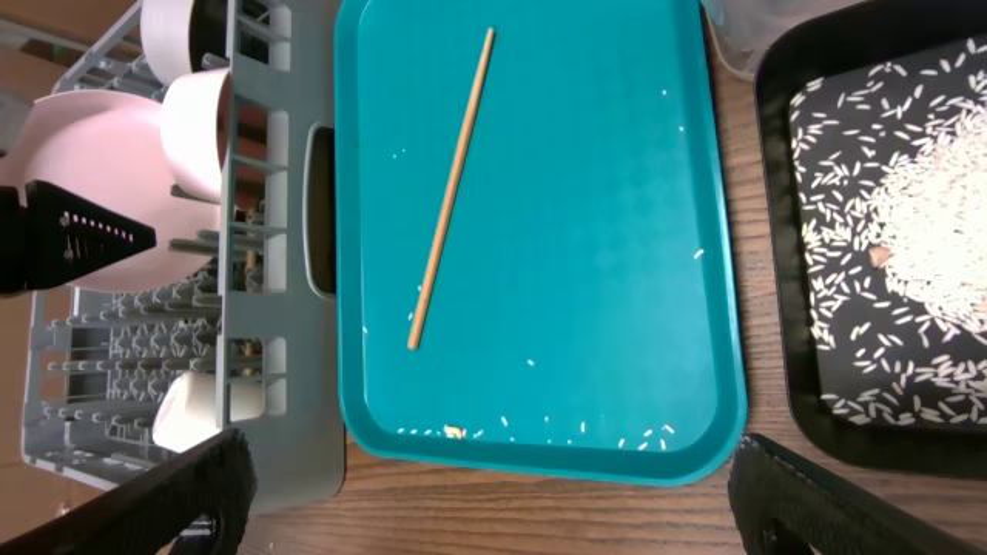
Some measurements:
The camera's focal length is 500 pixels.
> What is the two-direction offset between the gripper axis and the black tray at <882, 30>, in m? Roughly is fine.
0.17 m right and 0.08 m up
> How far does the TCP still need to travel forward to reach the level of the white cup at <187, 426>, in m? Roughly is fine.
0.21 m
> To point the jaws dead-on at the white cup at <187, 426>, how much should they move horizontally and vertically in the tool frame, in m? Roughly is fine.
0.22 m left and 0.18 m down
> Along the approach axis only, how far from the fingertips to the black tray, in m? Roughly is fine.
0.17 m
